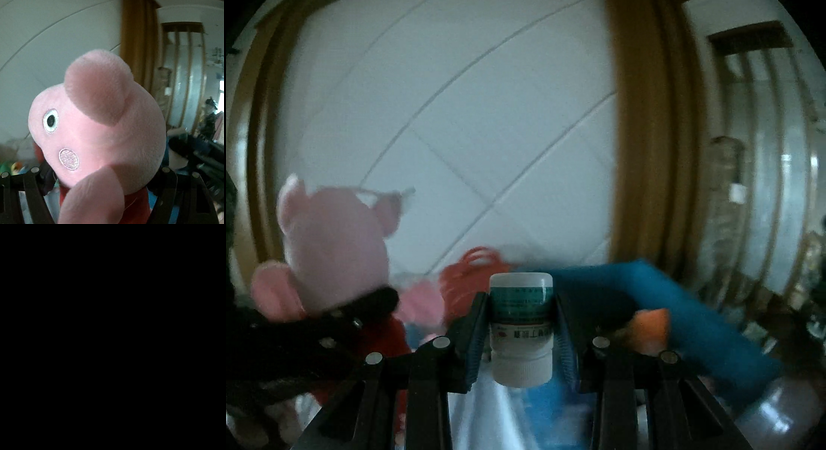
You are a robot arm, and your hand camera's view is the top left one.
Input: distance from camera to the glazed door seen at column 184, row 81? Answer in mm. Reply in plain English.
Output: The glazed door seen at column 184, row 81 sits 1264mm from the camera.
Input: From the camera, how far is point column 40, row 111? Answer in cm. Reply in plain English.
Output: Point column 40, row 111 has a depth from the camera of 6.7cm.
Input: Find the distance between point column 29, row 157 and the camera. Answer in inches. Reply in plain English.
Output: The estimated depth of point column 29, row 157 from the camera is 23.4in.
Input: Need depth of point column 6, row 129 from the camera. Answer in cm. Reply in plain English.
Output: From where the picture was taken, point column 6, row 129 is about 46.2cm away.
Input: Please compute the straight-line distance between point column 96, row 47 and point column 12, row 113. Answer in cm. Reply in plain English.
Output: Straight-line distance, point column 96, row 47 to point column 12, row 113: 72.0cm.
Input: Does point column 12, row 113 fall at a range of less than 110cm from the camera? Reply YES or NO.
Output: YES
